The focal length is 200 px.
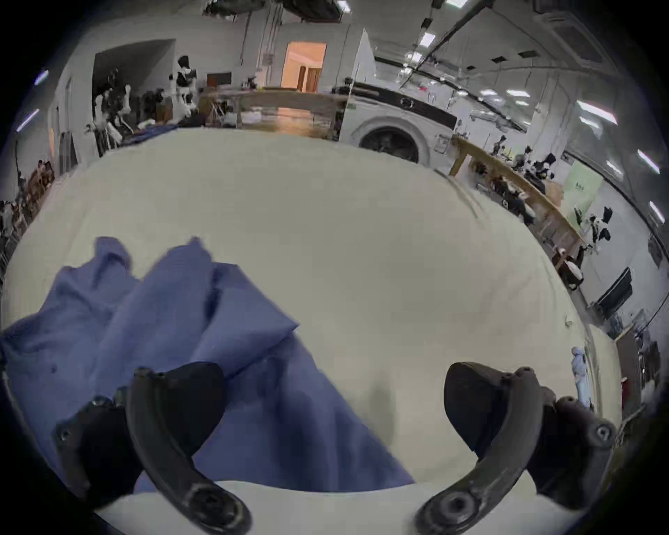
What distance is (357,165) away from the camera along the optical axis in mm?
447

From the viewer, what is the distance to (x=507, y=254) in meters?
0.332

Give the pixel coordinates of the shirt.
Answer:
(162, 319)

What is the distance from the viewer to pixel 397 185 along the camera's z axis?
409 mm

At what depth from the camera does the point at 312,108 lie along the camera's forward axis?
0.988 meters

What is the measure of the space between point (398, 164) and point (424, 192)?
0.636 feet

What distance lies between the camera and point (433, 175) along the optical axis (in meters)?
0.572

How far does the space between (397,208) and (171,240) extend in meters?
0.346

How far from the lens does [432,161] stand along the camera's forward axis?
0.931m

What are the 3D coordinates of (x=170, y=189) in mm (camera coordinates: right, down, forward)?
(-293, -139, 255)

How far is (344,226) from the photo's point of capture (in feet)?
0.848

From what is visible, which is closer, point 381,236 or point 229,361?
point 229,361

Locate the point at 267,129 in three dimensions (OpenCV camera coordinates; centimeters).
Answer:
(-49.8, -102.2, 118.0)

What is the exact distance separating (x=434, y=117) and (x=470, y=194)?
58.1cm

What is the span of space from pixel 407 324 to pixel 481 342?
0.333ft

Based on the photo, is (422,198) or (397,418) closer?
(397,418)

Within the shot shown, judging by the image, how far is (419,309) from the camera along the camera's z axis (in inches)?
7.54

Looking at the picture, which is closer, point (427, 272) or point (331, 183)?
point (427, 272)
